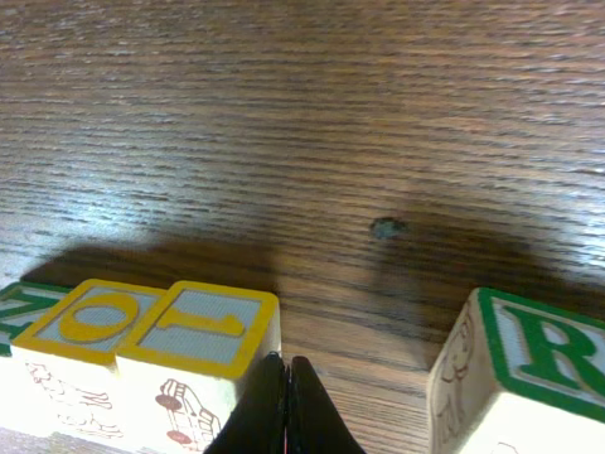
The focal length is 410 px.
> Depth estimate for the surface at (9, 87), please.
4 in from the camera.
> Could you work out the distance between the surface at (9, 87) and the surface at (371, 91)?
About 3 in, straight-line.
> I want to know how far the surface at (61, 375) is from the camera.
Close to 4 in.
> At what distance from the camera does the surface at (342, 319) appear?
4 in, roughly.
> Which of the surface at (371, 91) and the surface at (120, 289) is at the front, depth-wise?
The surface at (371, 91) is nearer.
